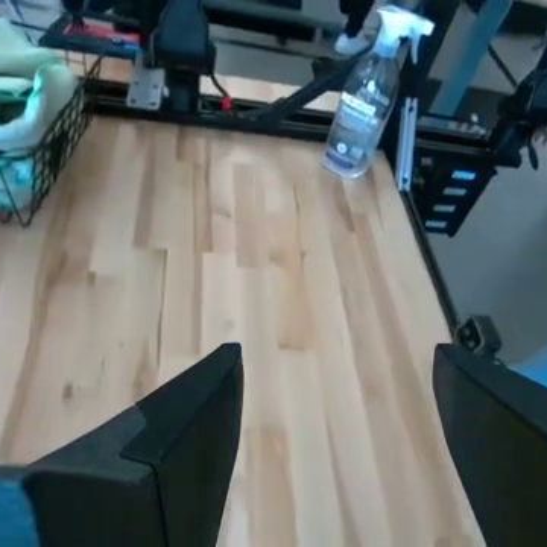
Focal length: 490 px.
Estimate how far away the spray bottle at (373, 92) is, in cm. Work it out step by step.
Actual span ≈ 7.5 cm
Edges: (346, 80), (392, 101)
Span in the image = sqrt((392 - 346)^2 + (101 - 80)^2) = 51 px
Distance = focal length * actual span / span in the image = 490 * 7.5 / 51 = 72.1 cm
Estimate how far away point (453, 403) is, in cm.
9.6
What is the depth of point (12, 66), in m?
0.559
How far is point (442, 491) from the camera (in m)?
0.497
